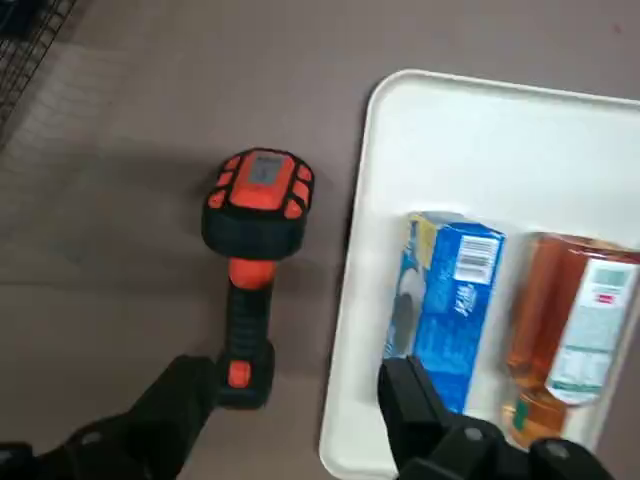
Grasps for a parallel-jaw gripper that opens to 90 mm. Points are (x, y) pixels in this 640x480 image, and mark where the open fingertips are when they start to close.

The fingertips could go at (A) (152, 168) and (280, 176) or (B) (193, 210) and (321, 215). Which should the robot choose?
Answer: B

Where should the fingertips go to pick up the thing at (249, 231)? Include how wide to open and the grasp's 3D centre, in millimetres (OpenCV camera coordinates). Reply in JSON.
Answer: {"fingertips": [[191, 198], [323, 203]], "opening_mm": 89, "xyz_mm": [-44, -29, 262]}

